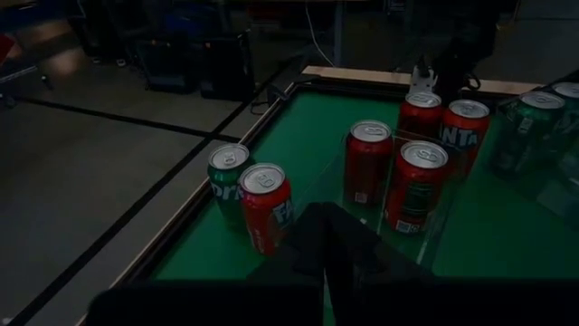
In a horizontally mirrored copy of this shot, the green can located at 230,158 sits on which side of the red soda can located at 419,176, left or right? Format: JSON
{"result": "right"}

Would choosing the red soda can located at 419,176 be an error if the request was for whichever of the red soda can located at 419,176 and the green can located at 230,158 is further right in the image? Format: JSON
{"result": "no"}

